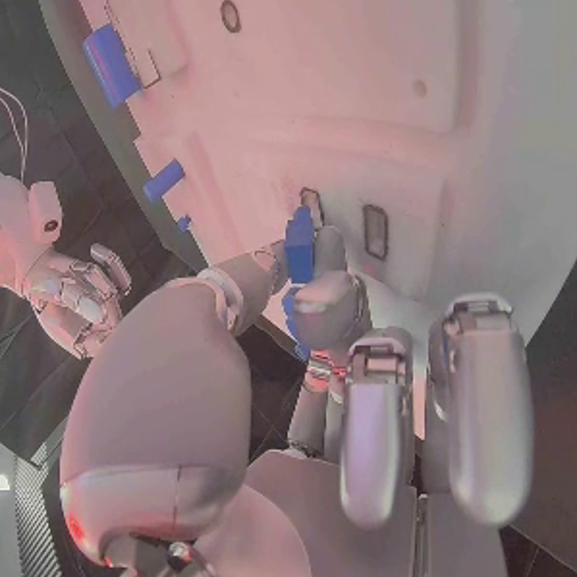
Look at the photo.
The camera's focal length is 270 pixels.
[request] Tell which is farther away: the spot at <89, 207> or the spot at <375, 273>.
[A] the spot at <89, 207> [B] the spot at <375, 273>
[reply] A
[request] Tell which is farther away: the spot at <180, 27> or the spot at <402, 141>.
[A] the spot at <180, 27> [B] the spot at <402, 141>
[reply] A
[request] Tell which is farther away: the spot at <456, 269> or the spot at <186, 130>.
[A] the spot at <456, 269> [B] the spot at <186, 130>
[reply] B
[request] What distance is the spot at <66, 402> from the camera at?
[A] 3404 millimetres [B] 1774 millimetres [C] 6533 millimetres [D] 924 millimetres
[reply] D
